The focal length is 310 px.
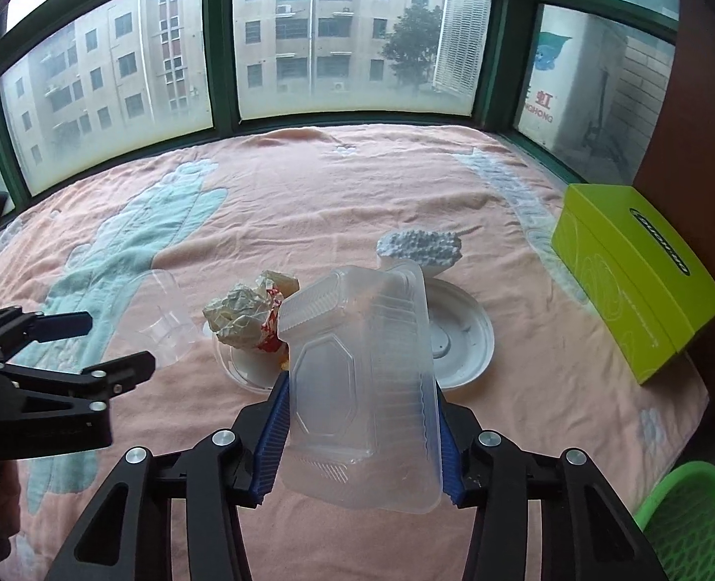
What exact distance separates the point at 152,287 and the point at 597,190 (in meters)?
0.48

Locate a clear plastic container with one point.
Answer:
[361,382]

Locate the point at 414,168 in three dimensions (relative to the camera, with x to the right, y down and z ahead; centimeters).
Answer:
(8.4, -18.1, 42.5)

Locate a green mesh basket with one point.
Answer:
(692, 532)

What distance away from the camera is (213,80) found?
0.43 m

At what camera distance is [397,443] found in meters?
0.09

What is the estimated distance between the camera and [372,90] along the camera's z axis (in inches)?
22.43

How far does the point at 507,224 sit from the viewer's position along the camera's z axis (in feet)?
1.11

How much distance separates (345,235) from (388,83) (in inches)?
19.13

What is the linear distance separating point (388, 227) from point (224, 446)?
0.913 ft

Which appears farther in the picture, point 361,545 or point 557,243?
point 557,243

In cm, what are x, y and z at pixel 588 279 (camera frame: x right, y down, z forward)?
(24.7, -1.4, 25.9)

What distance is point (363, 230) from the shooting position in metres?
0.31

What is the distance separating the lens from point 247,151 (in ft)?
1.51

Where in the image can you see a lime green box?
(638, 273)

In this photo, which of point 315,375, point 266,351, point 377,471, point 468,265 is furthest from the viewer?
point 468,265

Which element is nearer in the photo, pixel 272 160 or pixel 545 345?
pixel 545 345

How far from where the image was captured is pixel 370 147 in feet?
1.56

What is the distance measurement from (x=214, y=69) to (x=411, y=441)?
63.6cm

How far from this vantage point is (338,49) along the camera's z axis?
0.48 metres
